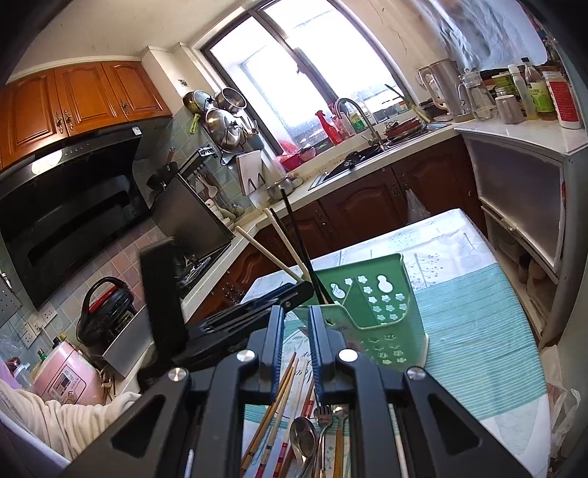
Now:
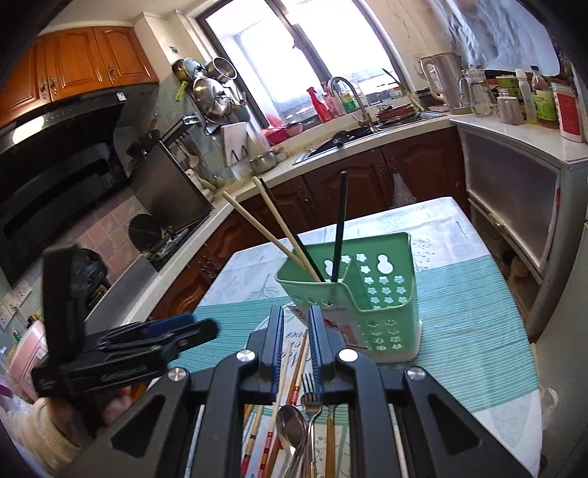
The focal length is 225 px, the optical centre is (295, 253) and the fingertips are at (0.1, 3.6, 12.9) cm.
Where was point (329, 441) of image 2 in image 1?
[337, 450]
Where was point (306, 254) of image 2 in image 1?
[314, 279]
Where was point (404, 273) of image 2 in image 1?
[403, 291]
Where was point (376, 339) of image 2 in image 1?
[379, 354]
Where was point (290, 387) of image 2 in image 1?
[305, 401]
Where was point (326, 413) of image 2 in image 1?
[336, 424]
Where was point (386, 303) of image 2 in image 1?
[391, 319]
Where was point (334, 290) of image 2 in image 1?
[334, 311]
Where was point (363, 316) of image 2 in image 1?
[364, 333]
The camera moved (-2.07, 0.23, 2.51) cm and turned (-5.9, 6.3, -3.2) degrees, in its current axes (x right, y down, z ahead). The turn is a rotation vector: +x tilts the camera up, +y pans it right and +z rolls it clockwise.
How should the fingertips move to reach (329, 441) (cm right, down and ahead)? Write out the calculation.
Same point in image 1: (337, 450)
Lens distortion: too large to triangulate
Depth ≈ 17.6 cm
Right of the camera ≈ 3.6 cm
Down from the camera ≈ 20.1 cm
From the fingertips = (right, down, depth) - fingertips = (3.6, 20.1, 17.6) - (0.1, 3.6, 12.9) = (3.5, 16.5, 4.7) cm
Would the fingertips close on that exact spot? no
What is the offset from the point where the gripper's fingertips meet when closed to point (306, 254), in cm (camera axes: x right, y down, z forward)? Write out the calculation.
Same point in image 1: (314, 279)
Lens distortion: small
With the camera's turn undone = (314, 279) rotated by (5.9, -6.3, 3.2) degrees = (288, 256)
Shift in x = 288 - 306 = -18 px
Pixels from centre = 288 - 295 = -7 px
Depth = (focal length * move right - pixels from centre * move ahead) / shift = (225 * (-2.07) - (-7) * 2.51) / (-18) = (-465.75 - (-17.57)) / (-18) = -448.18 / (-18) = 24.9 cm
Right of the camera = (x - centre x) * depth / focal length = (306 - 295) * 24.9 / 225 = 1.2 cm
Down from the camera = (y - centre y) * depth / focal length = (254 - 253) * 24.9 / 225 = 0.1 cm
From the fingertips = (right, down, depth) - fingertips = (1.2, 0.1, 24.9) - (0.1, 3.6, 12.9) = (1.1, -3.5, 12.0) cm
Would the fingertips close on that exact spot? no
